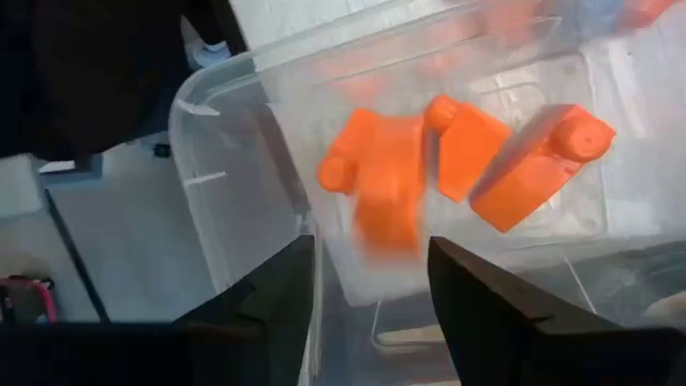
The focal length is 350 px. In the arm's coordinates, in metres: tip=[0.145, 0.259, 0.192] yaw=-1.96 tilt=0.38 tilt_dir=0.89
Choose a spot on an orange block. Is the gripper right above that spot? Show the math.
Orange block: pixel (568, 140)
Where the gripper would land: (435, 166)
Offset right in the picture ≈ 0.078 m
Offset up in the picture ≈ 0.023 m
Picture right, in the arm's axes = (cos(yaw), sin(yaw)) = (cos(-1.96), sin(-1.96)) = (-0.379, -0.925)
Picture up, in the arm's axes = (-sin(yaw), cos(yaw)) = (0.925, -0.379)
Move = offset right * picture right + offset up * picture up = 0.078 * (-0.379, -0.925) + 0.023 * (0.925, -0.379) = (-0.008, -0.081) m
Goal = tip + move = (0.145, 0.259) + (-0.008, -0.081) = (0.137, 0.178) m
Distance to move = sqrt((-0.008)^2 + (-0.081)^2) = 0.081 m
Lined up (within 0.02 m)? 0.081 >= 0.02, so no
